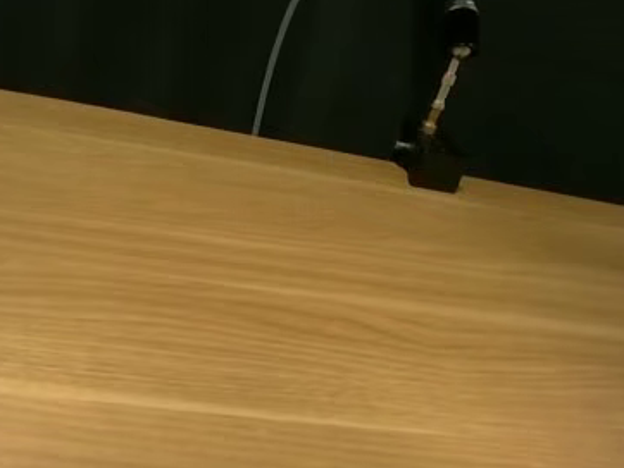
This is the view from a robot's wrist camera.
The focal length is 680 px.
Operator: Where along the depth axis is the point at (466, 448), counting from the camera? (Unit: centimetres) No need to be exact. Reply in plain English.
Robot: In camera coordinates, the point at (466, 448) has a depth of 34 cm.
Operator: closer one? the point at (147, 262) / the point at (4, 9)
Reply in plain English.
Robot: In the comparison between the point at (147, 262) and the point at (4, 9), the closer to the camera is the point at (147, 262).
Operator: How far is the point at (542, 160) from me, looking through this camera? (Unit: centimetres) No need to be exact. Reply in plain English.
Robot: From the lens, the point at (542, 160) is about 79 cm away.
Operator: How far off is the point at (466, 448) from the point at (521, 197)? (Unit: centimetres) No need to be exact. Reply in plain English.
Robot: The straight-line distance between the point at (521, 197) and the point at (466, 448) is 38 cm.
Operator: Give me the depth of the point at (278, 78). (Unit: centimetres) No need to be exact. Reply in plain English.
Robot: The depth at the point at (278, 78) is 69 cm.
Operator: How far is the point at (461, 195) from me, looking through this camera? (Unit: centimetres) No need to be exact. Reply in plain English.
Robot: The camera's distance to the point at (461, 195) comes out to 64 cm.
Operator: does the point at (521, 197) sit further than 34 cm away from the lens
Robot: Yes.
